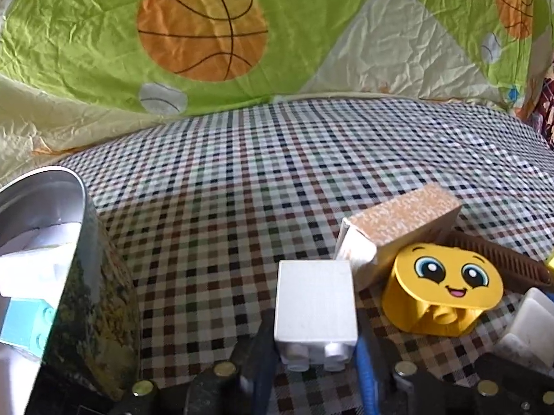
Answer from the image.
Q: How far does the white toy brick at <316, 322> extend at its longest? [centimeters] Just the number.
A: 4.4
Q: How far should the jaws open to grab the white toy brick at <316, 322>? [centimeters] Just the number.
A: 3.1
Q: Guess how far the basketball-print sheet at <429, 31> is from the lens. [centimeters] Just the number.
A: 29.8
